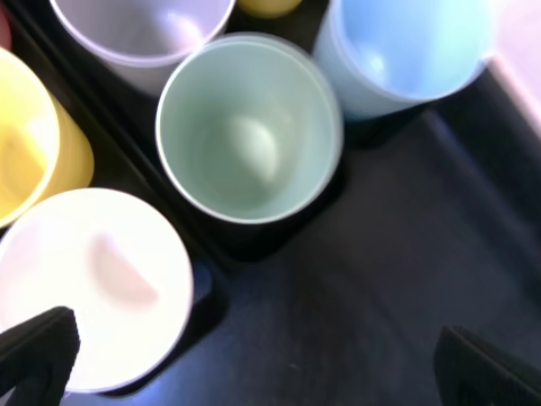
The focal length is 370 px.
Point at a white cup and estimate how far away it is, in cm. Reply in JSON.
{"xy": [88, 281], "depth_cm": 15.5}
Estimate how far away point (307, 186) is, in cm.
16.9
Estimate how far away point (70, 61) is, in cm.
23.1
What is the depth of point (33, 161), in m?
0.223
